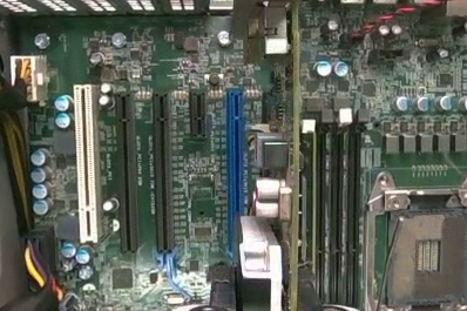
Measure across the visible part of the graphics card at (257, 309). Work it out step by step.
Actual span: about 1.2 cm
Edge pixels: (237, 309), (282, 309)
Span in the image = 282 - 237 = 45 px
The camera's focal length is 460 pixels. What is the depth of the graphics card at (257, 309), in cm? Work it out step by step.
Depth = focal length * actual span / span in the image = 460 * 1.2 / 45 = 12.3 cm
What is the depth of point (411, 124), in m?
0.270
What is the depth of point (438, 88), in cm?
27.0
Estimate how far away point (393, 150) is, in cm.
26.5
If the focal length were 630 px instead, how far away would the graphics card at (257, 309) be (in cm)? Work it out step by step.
Depth = focal length * actual span / span in the image = 630 * 1.2 / 45 = 16.8 cm
